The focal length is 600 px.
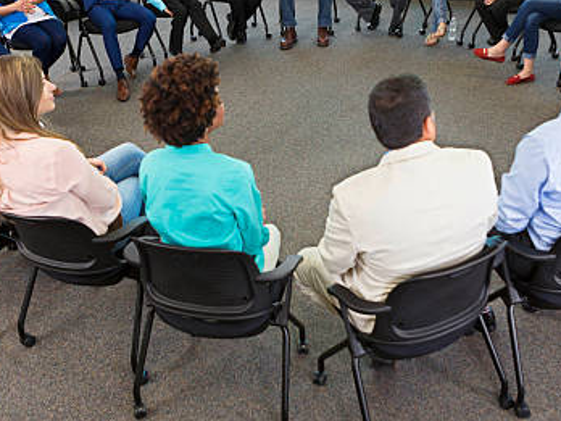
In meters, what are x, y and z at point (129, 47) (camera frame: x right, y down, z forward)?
(-1.45, -1.58, 5.77)

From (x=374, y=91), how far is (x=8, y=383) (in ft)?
6.14

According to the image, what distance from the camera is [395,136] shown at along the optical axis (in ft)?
5.75

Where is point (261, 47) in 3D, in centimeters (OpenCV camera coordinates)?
(-18, -159, 574)

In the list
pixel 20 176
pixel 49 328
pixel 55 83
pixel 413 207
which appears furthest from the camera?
pixel 55 83

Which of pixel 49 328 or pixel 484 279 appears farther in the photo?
pixel 49 328

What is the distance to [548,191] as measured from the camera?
6.49 ft

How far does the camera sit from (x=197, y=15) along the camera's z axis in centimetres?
551

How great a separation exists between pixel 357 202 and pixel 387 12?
515 cm

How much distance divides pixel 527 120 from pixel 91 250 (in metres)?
3.24

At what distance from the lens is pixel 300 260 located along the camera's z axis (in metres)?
2.05

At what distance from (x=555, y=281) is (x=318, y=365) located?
0.94 meters

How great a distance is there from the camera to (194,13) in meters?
5.52

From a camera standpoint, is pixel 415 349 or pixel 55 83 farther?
pixel 55 83

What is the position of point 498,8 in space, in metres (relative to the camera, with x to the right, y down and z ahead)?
(1.93, -1.78, 5.06)

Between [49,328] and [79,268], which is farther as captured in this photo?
[49,328]

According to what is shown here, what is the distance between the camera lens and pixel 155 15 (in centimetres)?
531

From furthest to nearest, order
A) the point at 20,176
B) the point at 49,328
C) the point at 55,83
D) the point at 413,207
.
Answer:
the point at 55,83, the point at 49,328, the point at 20,176, the point at 413,207

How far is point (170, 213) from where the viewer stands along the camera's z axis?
77.7 inches

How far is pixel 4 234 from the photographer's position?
8.72 feet

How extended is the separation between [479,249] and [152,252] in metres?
1.03

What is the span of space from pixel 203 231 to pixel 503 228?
1078 millimetres

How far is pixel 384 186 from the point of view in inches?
66.7
